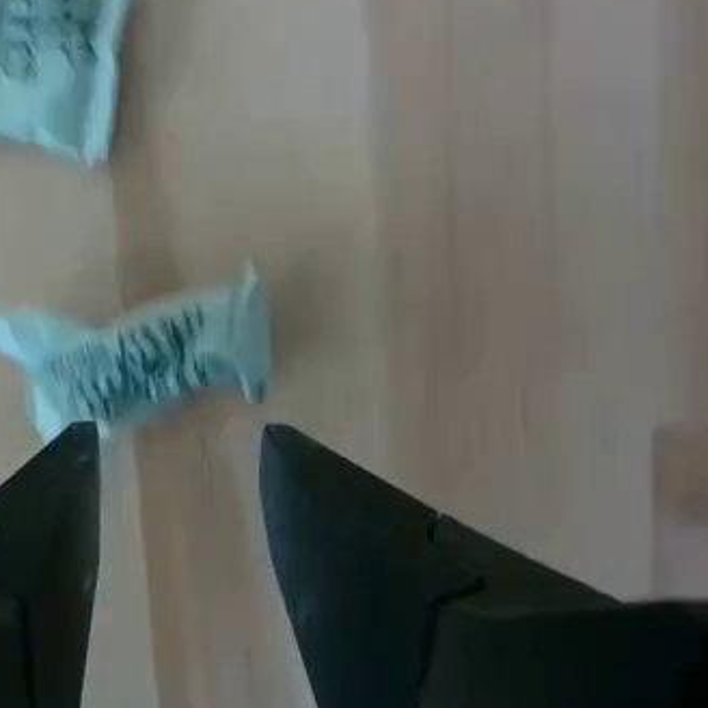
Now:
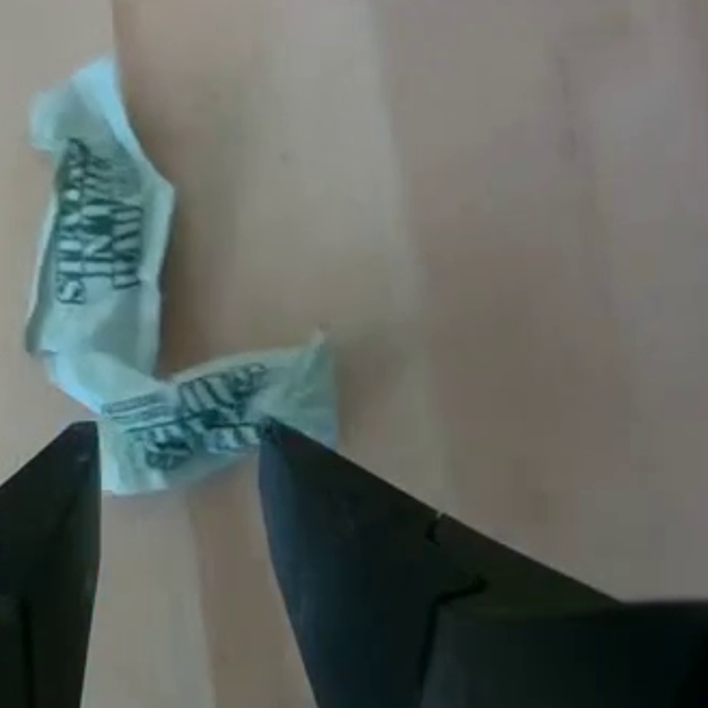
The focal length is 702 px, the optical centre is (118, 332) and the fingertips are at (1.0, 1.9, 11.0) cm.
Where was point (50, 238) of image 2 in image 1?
out of view
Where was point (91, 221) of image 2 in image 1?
out of view
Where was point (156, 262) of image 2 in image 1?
[113, 31]
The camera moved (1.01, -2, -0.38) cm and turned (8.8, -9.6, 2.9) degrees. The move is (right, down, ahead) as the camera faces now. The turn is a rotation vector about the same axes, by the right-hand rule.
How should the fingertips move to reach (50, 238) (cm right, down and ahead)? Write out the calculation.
Same point in image 1: out of view, so can't triangulate
Depth ≈ 13.3 cm
Right of the camera = (x - centre x) * depth / focal length = (50 - 118) * 13.3 / 702 = -1.3 cm
Down from the camera = (y - centre y) * depth / focal length = (238 - 332) * 13.3 / 702 = -1.8 cm
Offset = (right, down, depth) - fingertips = (-1.3, -1.8, 13.3) - (1.0, 1.9, 11.0) = (-2.3, -3.7, 2.3) cm
Between the fingers? no
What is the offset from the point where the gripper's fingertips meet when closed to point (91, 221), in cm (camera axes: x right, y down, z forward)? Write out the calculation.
Same point in image 1: out of view, so can't triangulate
Depth ≈ 12.9 cm
Right of the camera = (x - centre x) * depth / focal length = (91 - 118) * 12.9 / 702 = -0.5 cm
Down from the camera = (y - centre y) * depth / focal length = (221 - 332) * 12.9 / 702 = -2.0 cm
Offset = (right, down, depth) - fingertips = (-0.5, -2.0, 12.9) - (1.0, 1.9, 11.0) = (-1.5, -3.9, 1.9) cm
Between the fingers? no
